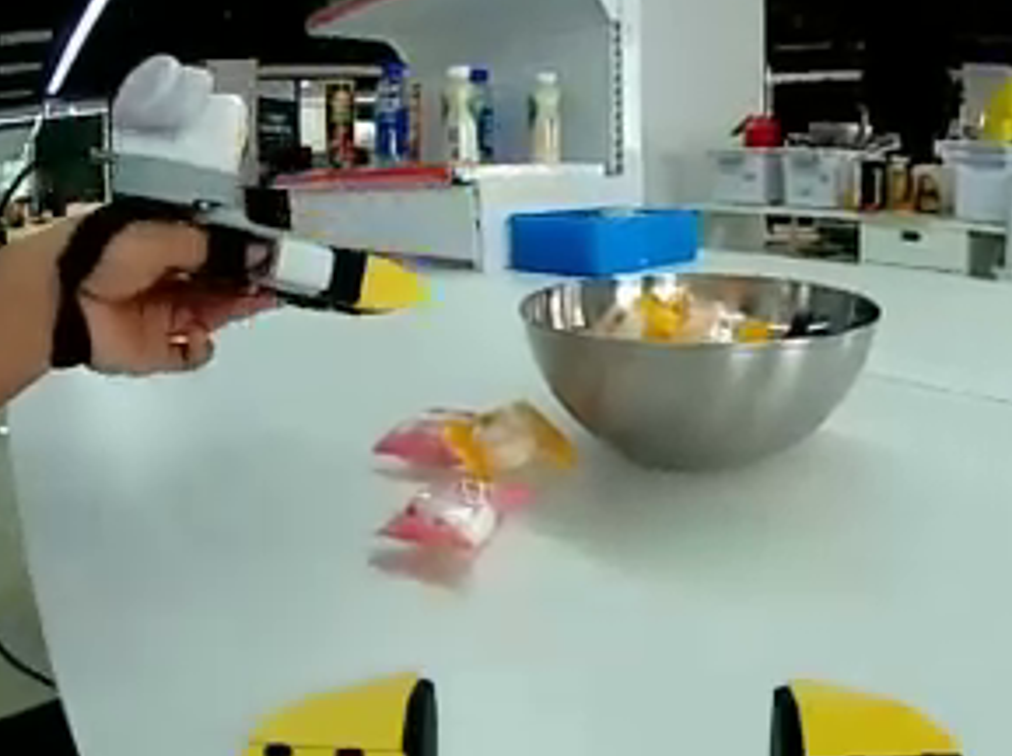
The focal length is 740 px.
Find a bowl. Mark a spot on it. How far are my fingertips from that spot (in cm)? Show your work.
Where the fingertips would meet: at (680, 633), depth ≈ 12.8 cm
Bowl: at (698, 365), depth ≈ 32.0 cm
Forward = object depth - fingertip depth = 32.0 - 12.8 = 19.2 cm
Right of the fingertips ≈ 2.3 cm
Down from the fingertips ≈ -4.1 cm
Distance = sqrt(forward^2 + right^2 + down^2) = sqrt(19.2^2 + 2.3^2 + (-4.1)^2) = 19.8 cm
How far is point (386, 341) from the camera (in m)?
0.716
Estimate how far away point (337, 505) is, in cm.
35.5
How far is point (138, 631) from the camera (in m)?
0.230
